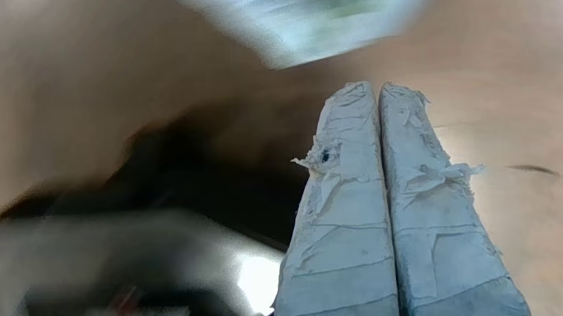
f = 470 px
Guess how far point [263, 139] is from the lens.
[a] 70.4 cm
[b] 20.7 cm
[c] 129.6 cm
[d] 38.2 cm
a
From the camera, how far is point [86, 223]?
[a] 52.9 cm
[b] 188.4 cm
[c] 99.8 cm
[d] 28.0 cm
a
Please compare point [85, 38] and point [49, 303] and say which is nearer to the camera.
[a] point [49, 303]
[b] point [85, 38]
a
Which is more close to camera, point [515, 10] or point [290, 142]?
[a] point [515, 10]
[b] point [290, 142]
a
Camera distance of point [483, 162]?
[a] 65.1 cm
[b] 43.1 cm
a
